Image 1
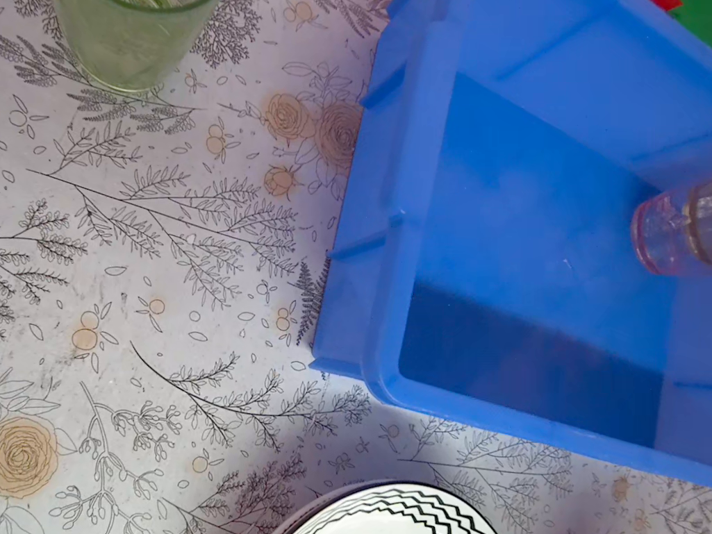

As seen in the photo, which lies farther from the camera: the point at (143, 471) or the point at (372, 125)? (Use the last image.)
the point at (372, 125)
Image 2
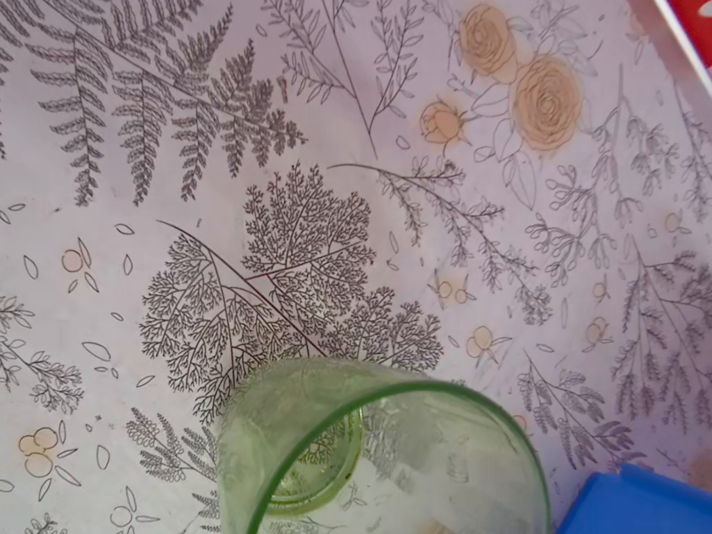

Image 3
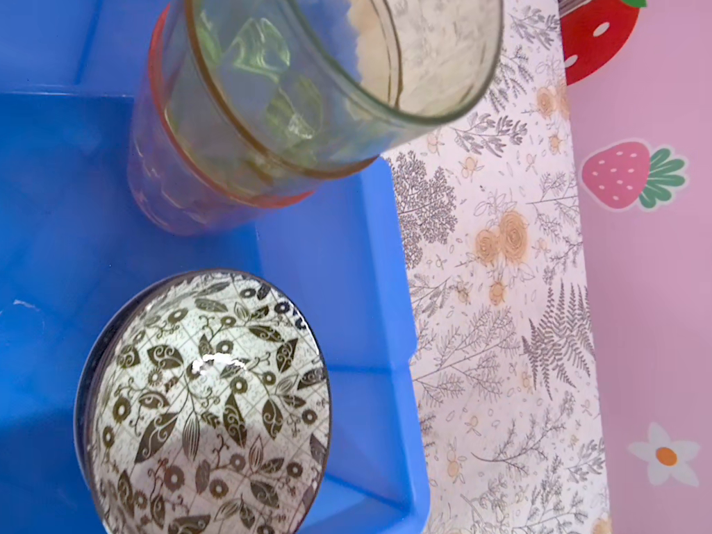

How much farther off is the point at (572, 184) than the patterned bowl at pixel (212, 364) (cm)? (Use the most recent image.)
31.9 centimeters
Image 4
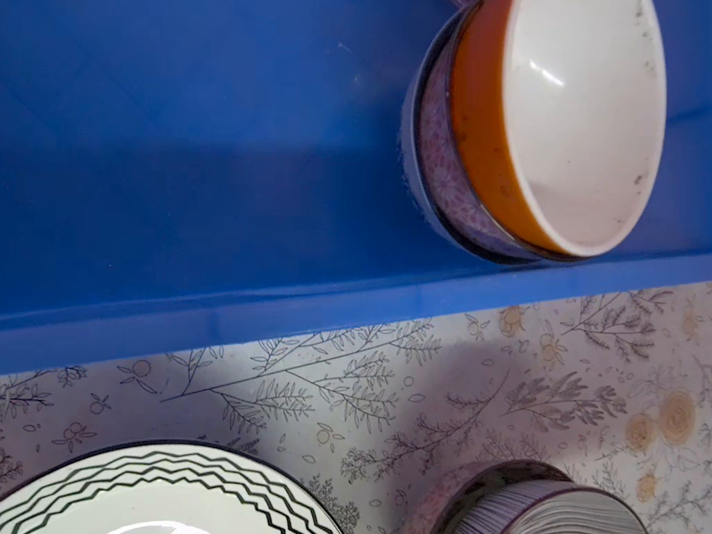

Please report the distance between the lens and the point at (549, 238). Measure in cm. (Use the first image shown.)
40.9 centimeters
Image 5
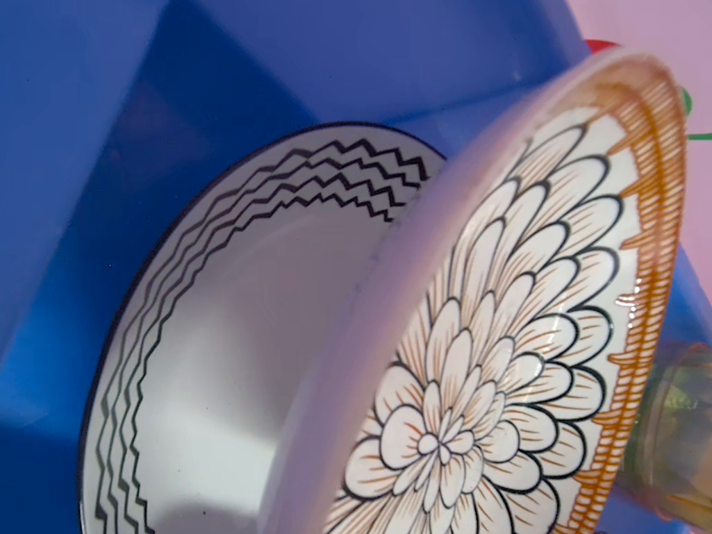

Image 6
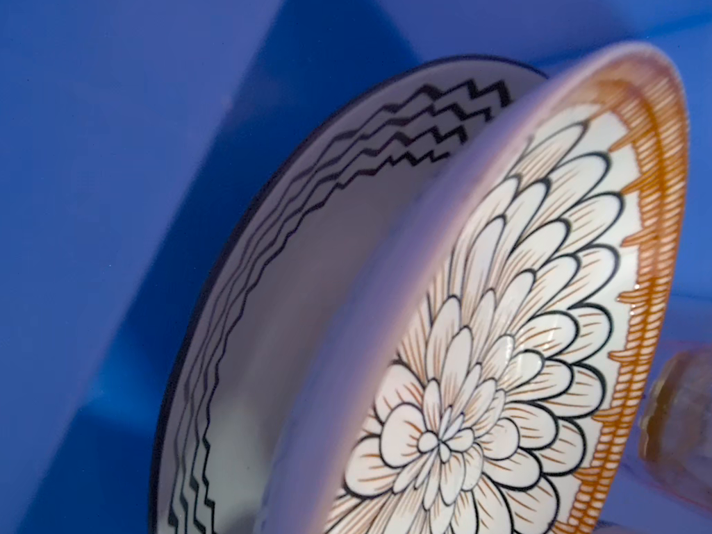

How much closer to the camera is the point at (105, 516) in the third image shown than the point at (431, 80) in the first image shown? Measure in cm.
10.3 centimeters
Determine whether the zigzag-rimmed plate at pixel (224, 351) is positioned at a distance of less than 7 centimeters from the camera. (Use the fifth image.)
no
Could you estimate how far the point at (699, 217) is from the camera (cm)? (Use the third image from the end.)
27.0 centimeters
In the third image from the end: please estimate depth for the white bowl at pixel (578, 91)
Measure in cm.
25.9 centimeters
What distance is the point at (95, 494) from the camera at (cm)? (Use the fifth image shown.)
11.2 centimeters
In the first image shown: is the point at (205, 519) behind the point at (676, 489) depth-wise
no
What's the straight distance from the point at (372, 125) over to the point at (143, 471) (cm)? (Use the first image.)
23.4 centimeters
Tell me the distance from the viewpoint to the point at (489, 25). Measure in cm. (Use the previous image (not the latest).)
13.7 centimeters
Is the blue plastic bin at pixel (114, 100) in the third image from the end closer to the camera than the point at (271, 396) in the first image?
yes
